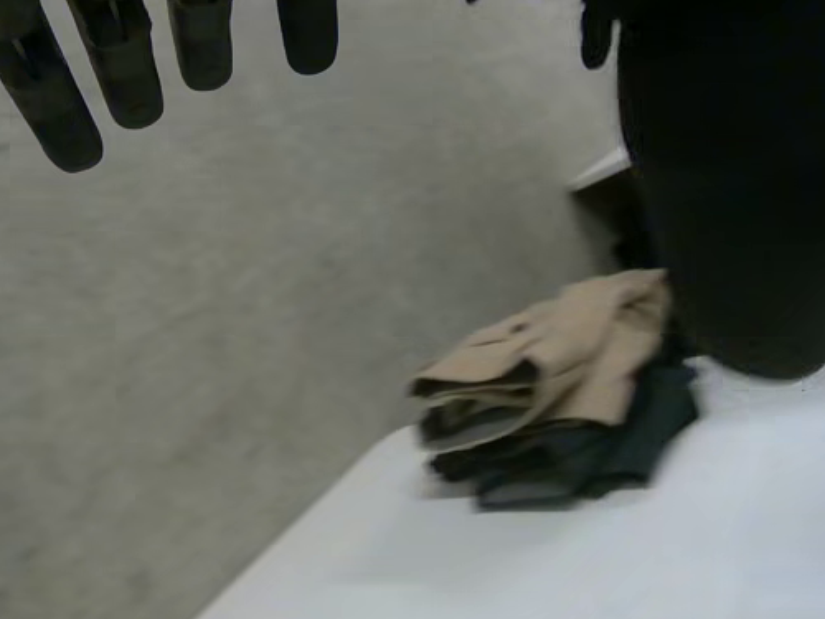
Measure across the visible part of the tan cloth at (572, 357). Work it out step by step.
True span ≈ 23.2 cm
Opposite edges: (411, 390), (660, 340)
Apparent span = √((660 - 411)² + (390 - 340)²) = 254 px
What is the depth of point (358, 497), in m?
0.797
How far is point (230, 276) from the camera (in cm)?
87.8
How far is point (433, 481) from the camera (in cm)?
72.5
